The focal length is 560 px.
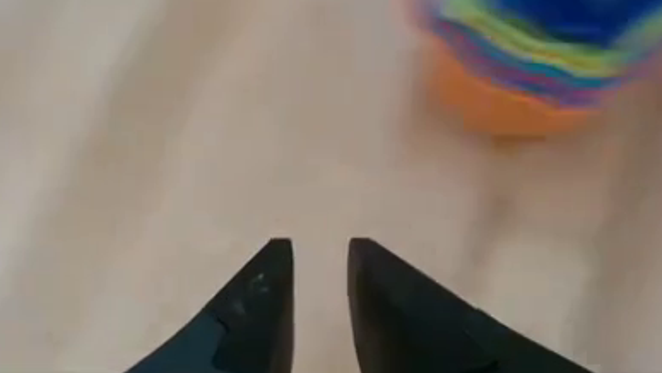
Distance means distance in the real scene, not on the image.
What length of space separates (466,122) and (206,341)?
0.661ft

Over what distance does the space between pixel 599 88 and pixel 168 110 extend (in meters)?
0.178

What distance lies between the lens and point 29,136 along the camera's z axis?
0.257m

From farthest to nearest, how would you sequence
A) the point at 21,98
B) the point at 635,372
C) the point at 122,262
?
1. the point at 21,98
2. the point at 122,262
3. the point at 635,372

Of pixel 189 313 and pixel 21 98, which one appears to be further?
pixel 21 98

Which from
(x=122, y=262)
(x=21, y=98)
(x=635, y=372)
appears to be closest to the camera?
(x=635, y=372)

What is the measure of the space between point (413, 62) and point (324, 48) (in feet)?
0.136

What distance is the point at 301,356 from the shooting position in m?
0.224

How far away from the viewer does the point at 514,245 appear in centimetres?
23.2

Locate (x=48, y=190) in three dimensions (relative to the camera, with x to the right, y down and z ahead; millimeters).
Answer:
(-133, 2, 249)

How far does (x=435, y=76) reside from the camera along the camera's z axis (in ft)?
0.809

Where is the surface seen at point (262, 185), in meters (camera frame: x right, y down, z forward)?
(-0.031, 0.000, 0.244)

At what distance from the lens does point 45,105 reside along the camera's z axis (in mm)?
261

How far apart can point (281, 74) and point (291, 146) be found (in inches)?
1.43

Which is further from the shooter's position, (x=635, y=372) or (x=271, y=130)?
(x=271, y=130)

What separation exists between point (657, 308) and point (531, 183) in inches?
2.54

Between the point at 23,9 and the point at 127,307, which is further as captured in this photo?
the point at 23,9

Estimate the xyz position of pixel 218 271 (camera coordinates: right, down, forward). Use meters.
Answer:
(-0.049, 0.036, 0.235)

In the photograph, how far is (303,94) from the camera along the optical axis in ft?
0.836

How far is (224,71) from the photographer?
0.854 ft

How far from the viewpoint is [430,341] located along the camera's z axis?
0.068 metres

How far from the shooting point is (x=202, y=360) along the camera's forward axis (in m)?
0.060

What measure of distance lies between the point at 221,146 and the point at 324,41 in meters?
0.069
